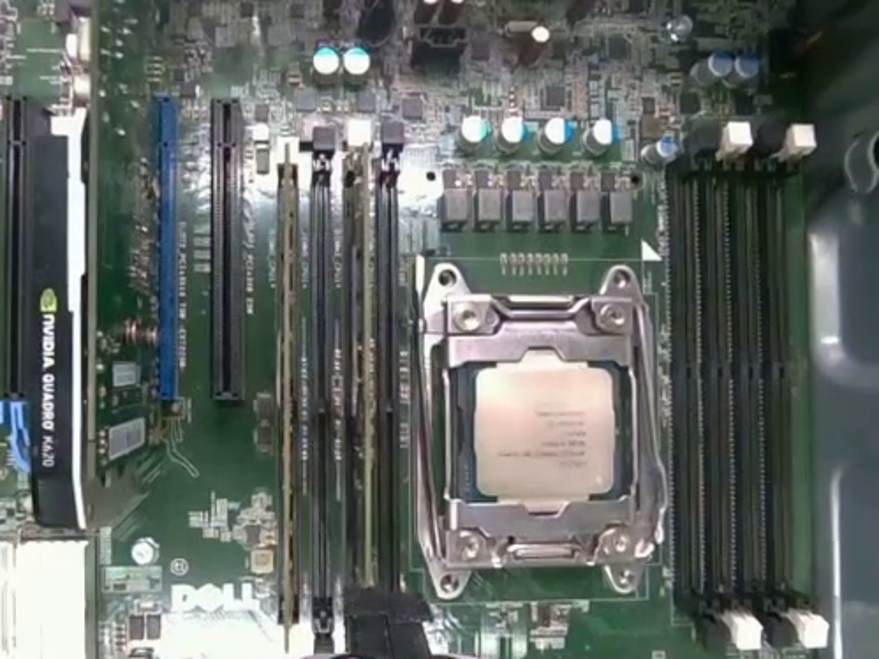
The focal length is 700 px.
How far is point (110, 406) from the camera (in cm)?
15.3
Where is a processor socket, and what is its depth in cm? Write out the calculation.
Position in the image: (536, 448)
Endpoints: (415, 428), (656, 423)
Size in the image = sqrt((656 - 415)^2 + (428 - 423)^2) = 241 px
Actual size ≈ 7.5 cm
Depth = focal length * actual size / size in the image = 700 * 7.5 / 241 = 21.8 cm
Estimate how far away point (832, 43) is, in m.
0.21
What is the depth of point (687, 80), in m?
0.23
